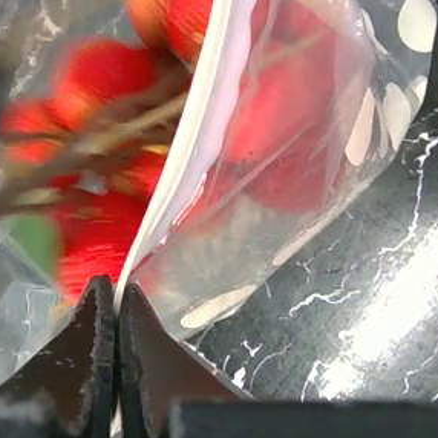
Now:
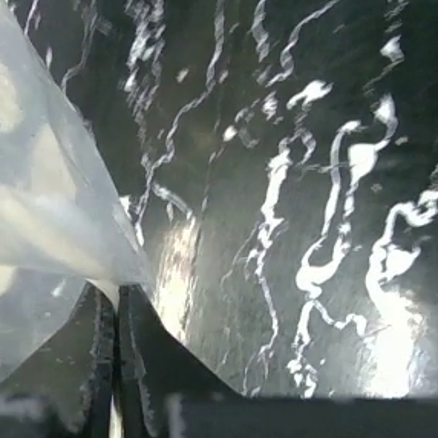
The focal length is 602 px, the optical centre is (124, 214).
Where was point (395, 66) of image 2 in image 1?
out of view
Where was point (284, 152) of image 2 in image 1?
out of view
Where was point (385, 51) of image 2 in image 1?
out of view
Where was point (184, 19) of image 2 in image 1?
out of view
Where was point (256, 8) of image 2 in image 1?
out of view
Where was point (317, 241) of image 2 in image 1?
out of view
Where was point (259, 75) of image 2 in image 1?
out of view
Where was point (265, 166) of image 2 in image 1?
out of view
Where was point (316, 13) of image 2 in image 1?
out of view
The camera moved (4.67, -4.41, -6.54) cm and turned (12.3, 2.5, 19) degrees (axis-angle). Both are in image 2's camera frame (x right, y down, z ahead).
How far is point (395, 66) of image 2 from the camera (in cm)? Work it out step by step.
Match in image 1: out of view, so can't triangulate
Estimated depth ≈ 33.0 cm
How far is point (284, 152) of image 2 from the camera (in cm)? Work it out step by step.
Match in image 1: out of view, so can't triangulate
Estimated depth ≈ 36.3 cm
